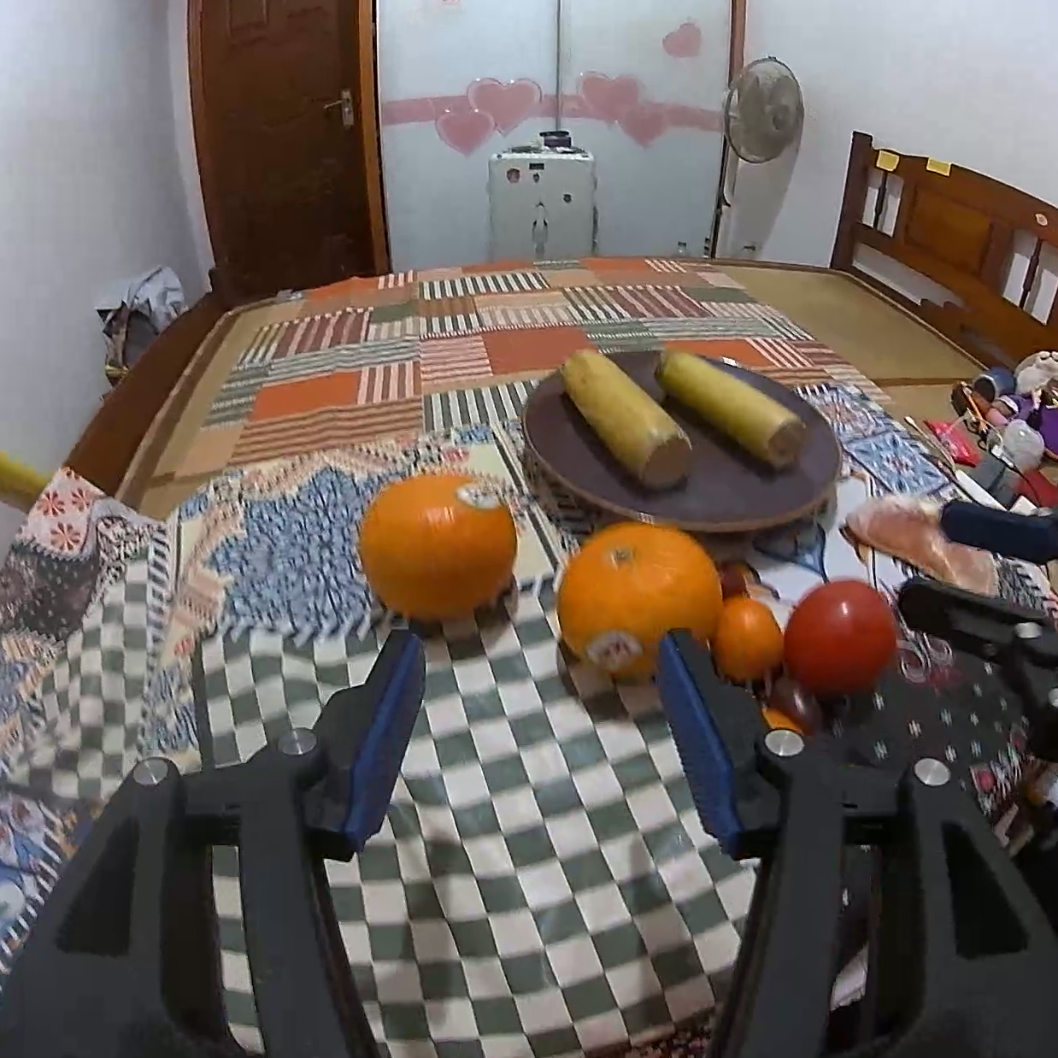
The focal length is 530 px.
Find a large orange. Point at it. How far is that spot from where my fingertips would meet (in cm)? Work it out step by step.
Where the fingertips would meet: pixel (543, 644), depth ≈ 13.1 cm
Large orange: pixel (439, 540), depth ≈ 19.5 cm
Forward = object depth − fingertip depth = 19.5 − 13.1 = 6.4 cm
Right of the fingertips ≈ -3.9 cm
Down from the fingertips ≈ -2.2 cm
Straight-line distance = √(forward² + right² + down²) = √(6.4² + (-3.9)² + (-2.2)²) = 7.8 cm
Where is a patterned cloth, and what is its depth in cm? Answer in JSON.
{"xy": [543, 899], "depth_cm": 13.5}
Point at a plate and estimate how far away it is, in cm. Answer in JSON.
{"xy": [729, 490], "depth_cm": 28.1}
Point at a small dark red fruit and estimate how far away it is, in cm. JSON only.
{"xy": [843, 629], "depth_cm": 16.7}
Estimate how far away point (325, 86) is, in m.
1.725
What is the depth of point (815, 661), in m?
0.172
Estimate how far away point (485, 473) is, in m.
0.311
